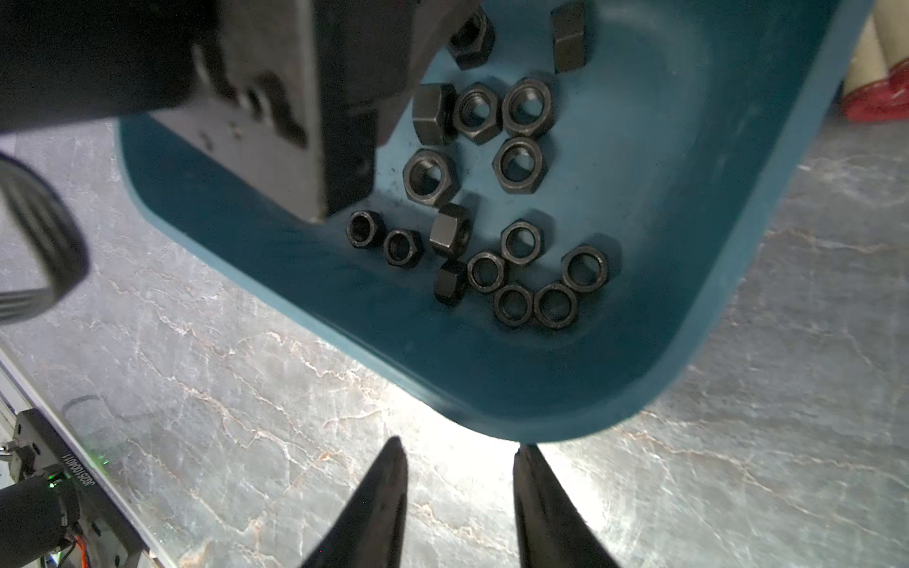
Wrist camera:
The gap from the gripper tips to the black nut located at 437,95 is around 132 millimeters.
From the end effector fingertips to the neighbour nut located at 450,235 it is 82 millimeters.
